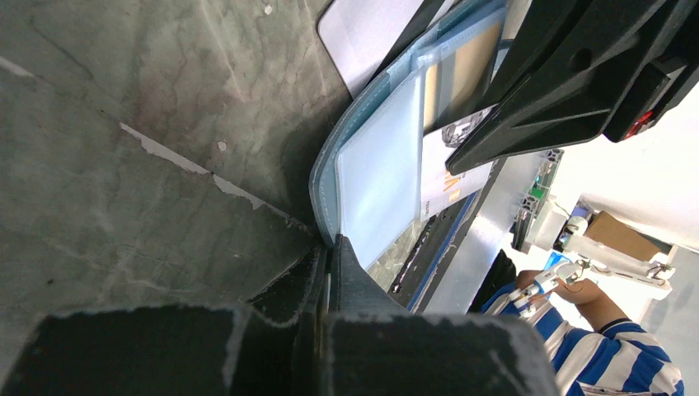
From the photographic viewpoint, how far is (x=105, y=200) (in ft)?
0.252

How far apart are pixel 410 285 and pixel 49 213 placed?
26.2 cm

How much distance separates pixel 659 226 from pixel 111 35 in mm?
2593

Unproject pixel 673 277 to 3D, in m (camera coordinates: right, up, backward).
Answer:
(1.906, -0.453, -2.061)

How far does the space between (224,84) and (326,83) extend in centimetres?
3.8

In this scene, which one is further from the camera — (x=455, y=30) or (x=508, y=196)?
(x=508, y=196)

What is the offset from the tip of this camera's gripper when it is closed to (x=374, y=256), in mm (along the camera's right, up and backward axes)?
(20, -12, -37)

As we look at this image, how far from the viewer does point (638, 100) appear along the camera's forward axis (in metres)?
0.160

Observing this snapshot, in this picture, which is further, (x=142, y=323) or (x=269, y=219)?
(x=269, y=219)

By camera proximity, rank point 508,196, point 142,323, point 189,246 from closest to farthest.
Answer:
point 142,323, point 189,246, point 508,196

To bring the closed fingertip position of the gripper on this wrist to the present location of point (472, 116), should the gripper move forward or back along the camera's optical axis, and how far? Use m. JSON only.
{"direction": "forward", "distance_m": 0.028}

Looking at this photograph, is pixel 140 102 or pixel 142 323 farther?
pixel 140 102

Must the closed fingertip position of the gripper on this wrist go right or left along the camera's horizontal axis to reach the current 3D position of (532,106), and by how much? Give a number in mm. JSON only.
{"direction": "right", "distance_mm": 92}

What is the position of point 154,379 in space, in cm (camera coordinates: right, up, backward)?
(-1.7, -1.5, -3.0)

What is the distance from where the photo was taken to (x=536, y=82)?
15.9 centimetres

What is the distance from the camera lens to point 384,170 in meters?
0.155

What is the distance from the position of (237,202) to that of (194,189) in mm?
16

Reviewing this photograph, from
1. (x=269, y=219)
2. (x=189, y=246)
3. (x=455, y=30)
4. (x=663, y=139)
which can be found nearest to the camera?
(x=189, y=246)

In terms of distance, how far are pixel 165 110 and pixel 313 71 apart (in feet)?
0.156

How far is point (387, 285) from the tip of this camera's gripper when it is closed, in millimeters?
122

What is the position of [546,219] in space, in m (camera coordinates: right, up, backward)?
(0.540, -0.053, -0.962)

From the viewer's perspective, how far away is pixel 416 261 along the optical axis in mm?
283

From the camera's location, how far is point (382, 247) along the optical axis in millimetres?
188

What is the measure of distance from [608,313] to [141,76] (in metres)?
1.237

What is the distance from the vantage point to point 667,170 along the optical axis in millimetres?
1435

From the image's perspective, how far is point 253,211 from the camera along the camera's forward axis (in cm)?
11.5

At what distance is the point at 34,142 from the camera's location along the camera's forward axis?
2.48 inches
